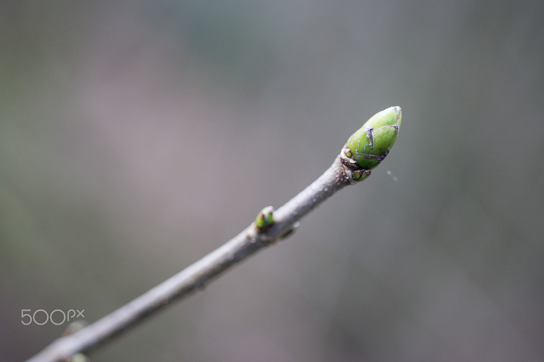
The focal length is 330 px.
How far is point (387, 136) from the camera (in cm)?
4.5
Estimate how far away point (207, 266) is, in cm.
5.7
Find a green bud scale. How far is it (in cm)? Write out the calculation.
Pixel: (375, 138)
Opposite edges: (353, 178), (398, 107)
Size in the image = √((398 − 353)² + (178 − 107)²) = 84 px
Actual size ≈ 1.1 cm
Distance from the camera = focal length × actual size ÷ size in the image = 330 × 1.1 ÷ 84 = 4.3 cm
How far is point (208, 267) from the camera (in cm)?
5.6
